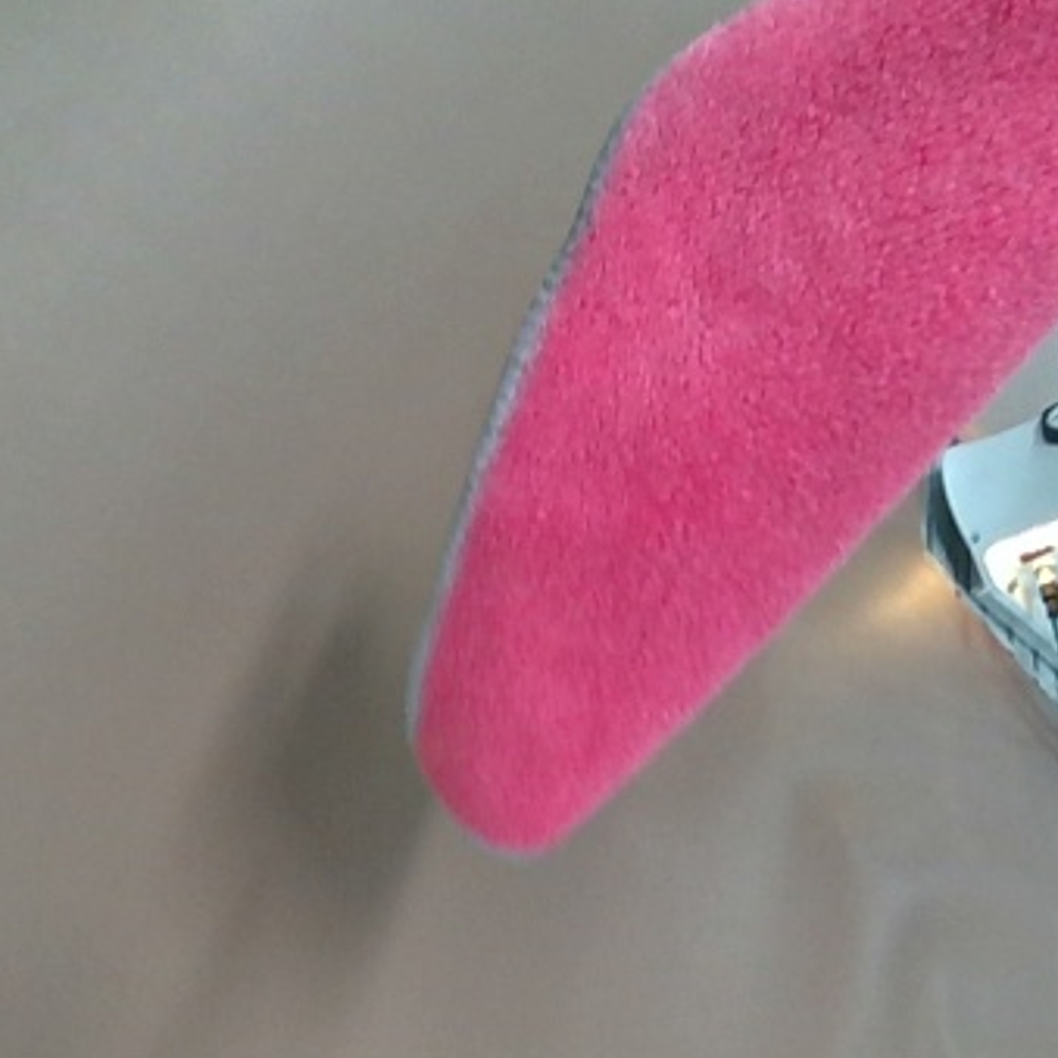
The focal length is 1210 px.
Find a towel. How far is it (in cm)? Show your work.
Pixel: (850, 329)
Endpoints: (619, 138), (949, 438)
Size in pixels = sqrt((949 - 619)^2 + (438 - 138)^2) = 446 px
Real size: about 8.4 cm
Depth = focal length * real size / size in pixels = 1210 * 8.4 / 446 = 22.8 cm
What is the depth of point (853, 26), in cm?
20.7
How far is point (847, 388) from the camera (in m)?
0.224
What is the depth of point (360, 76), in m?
0.680
